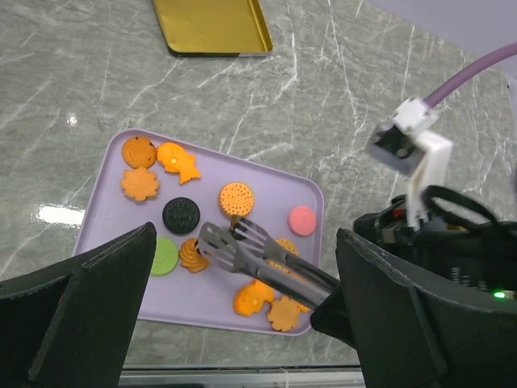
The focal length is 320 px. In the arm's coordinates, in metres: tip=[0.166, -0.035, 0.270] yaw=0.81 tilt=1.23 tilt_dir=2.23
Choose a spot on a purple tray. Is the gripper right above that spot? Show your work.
Purple tray: at (182, 297)
Spot straight below the gripper: (166, 271)
Error right in the image ~ 0.022 m
Error up in the image ~ -0.029 m
Image right, in the arm's axes = (cos(yaw), sin(yaw)) = (cos(0.81), sin(0.81)) = (0.689, 0.724)
Image up, in the arm's axes = (-sin(yaw), cos(yaw)) = (-0.724, 0.689)
Move = error right * image right + error up * image up = 0.022 * (0.689, 0.724) + (-0.029) * (-0.724, 0.689) = (0.036, -0.004) m
Target = tip + move = (0.166, -0.035) + (0.036, -0.004) = (0.202, -0.039) m
Length of the move = sqrt(0.036**2 + (-0.004)**2) = 0.036 m
Lined up (within 0.02 m)? 0.036 >= 0.02, so no
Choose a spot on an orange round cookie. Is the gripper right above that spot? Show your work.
Orange round cookie: at (236, 196)
Spot straight below the gripper: (166, 271)
Error right in the image ~ 0.078 m
Error up in the image ~ 0.101 m
Image right, in the arm's axes = (cos(yaw), sin(yaw)) = (cos(0.81), sin(0.81)) = (0.689, 0.724)
Image up, in the arm's axes = (-sin(yaw), cos(yaw)) = (-0.724, 0.689)
Move = error right * image right + error up * image up = 0.078 * (0.689, 0.724) + 0.101 * (-0.724, 0.689) = (-0.019, 0.126) m
Target = tip + move = (0.166, -0.035) + (-0.019, 0.126) = (0.147, 0.091) m
Length of the move = sqrt((-0.019)**2 + 0.126**2) = 0.127 m
Lined up (within 0.02 m)? 0.127 >= 0.02, so no
